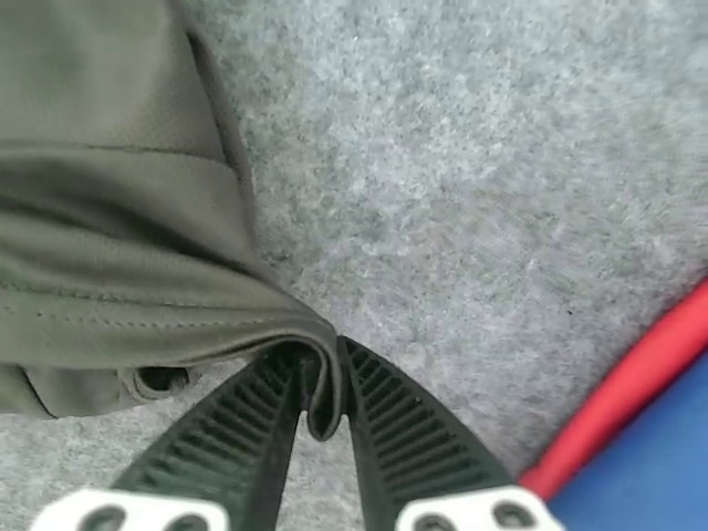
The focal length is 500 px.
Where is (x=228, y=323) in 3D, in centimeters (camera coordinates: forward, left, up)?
(12.1, 3.3, -1.4)

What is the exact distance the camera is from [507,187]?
0.543 ft

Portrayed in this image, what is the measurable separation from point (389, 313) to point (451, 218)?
4.1cm

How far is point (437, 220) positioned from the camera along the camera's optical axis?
0.555 ft

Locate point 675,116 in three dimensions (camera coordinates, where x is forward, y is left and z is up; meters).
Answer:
(0.159, -0.098, 0.047)

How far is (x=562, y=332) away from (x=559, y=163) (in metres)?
0.064

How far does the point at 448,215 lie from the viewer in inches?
6.63

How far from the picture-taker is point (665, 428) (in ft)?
0.560

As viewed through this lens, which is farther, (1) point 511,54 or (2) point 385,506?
(1) point 511,54

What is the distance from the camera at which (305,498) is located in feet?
0.703

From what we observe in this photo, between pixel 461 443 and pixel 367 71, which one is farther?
pixel 367 71

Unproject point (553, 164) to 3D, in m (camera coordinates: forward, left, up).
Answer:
(0.163, -0.062, 0.033)

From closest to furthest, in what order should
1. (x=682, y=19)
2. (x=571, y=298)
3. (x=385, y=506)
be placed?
(x=385, y=506)
(x=682, y=19)
(x=571, y=298)

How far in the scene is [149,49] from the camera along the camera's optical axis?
0.128 meters

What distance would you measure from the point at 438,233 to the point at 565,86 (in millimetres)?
60

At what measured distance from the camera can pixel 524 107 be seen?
157 mm

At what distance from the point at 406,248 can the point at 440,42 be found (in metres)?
0.065

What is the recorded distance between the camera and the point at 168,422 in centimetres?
19.7

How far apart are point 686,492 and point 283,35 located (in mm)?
189

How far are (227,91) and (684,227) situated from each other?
15.8 cm

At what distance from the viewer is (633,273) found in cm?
17.8

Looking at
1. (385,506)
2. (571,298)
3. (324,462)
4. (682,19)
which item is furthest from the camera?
(324,462)

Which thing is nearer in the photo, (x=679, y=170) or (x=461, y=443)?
(x=461, y=443)
